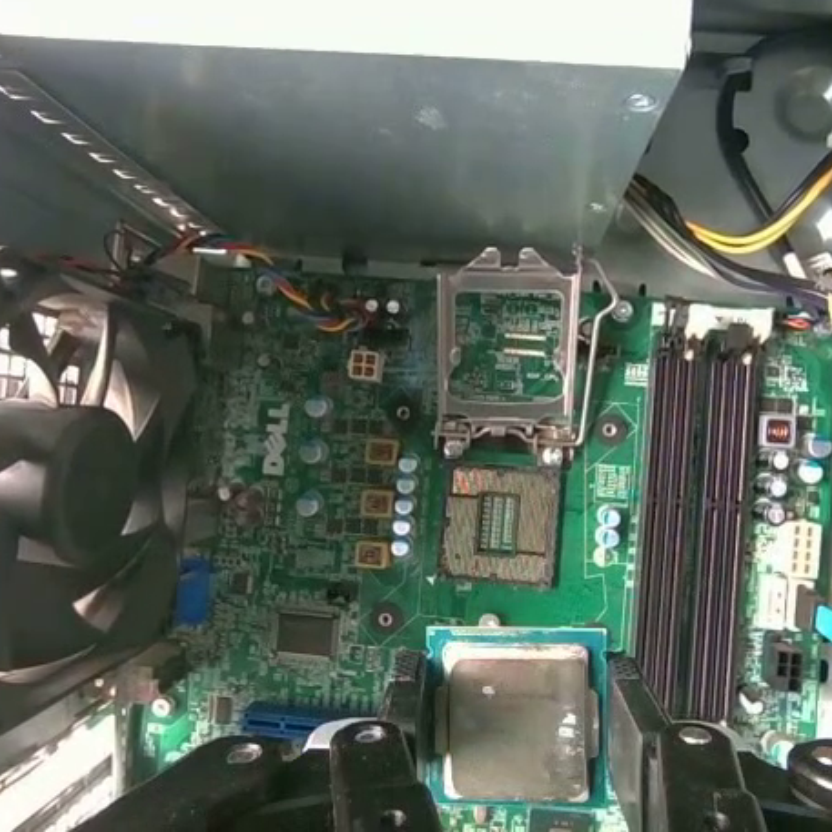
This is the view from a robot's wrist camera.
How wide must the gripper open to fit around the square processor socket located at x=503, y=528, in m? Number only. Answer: 0.040
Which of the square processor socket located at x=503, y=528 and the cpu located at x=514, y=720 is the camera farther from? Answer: square processor socket
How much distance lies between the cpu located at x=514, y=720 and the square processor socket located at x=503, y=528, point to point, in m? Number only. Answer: 0.111
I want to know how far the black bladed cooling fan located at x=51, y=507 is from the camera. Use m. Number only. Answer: 0.152
